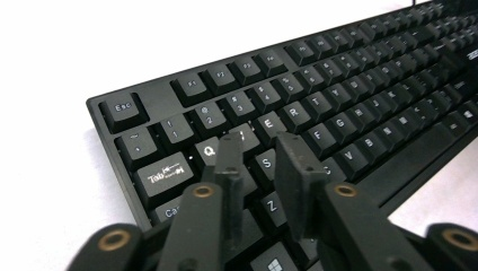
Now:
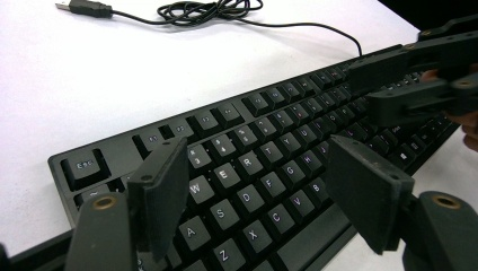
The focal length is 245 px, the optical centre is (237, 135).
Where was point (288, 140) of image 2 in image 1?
[336, 91]
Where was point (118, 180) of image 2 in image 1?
[158, 124]
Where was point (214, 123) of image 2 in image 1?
[256, 70]
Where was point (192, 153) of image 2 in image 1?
[233, 99]
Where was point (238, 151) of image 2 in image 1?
[283, 101]
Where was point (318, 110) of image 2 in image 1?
[369, 61]
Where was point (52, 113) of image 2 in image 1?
[86, 60]
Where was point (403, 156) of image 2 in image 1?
[467, 114]
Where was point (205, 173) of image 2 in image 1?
[249, 121]
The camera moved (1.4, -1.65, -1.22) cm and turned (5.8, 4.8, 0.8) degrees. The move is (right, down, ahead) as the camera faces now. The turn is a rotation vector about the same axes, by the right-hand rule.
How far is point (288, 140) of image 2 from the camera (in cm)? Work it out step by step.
Same point in image 1: (336, 91)
Lens distortion: small
With the camera's turn undone = (336, 91) rotated by (-5.8, -4.8, -0.8) degrees = (311, 116)
Parallax in y = 116 - 140 = -24 px
Pixels from centre = 116 - 135 = -19 px
Depth = (focal length * move down - pixels from centre * move ahead) / parallax = (245 * (-1.65) - (-19) * (-1.22)) / (-24) = (-404.25 - 23.18) / (-24) = -427.43 / (-24) = 17.8 cm
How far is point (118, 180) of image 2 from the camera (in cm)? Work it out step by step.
Same point in image 1: (158, 124)
Lens distortion: small
With the camera's turn undone = (158, 124) rotated by (-5.8, -4.8, -0.8) degrees = (135, 150)
Parallax in y = 150 - 180 = -30 px
Pixels from centre = 150 - 135 = 15 px
Depth = (focal length * move down - pixels from centre * move ahead) / parallax = (245 * (-1.65) - 15 * (-1.22)) / (-30) = (-404.25 - (-18.3)) / (-30) = -385.95 / (-30) = 12.9 cm
